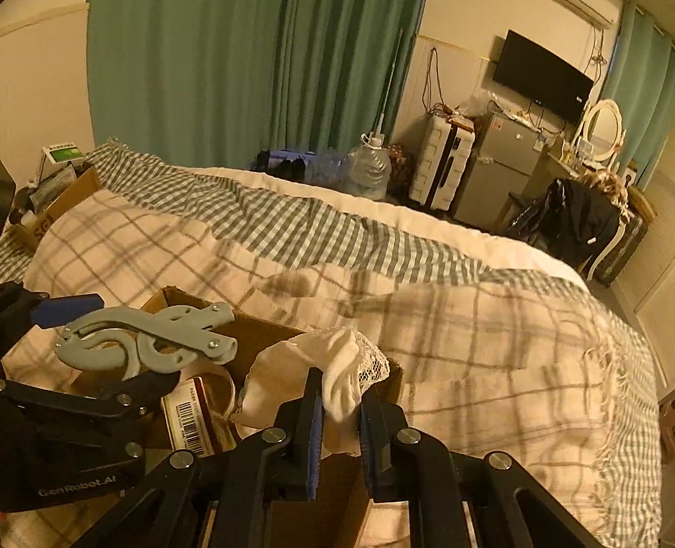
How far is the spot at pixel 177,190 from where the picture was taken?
0.471 m
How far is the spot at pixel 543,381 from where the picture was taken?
0.237 m
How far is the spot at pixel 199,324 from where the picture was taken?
0.152 m
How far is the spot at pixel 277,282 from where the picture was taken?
0.354 m
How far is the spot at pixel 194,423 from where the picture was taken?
0.149 m
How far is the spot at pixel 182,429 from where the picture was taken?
0.144 m
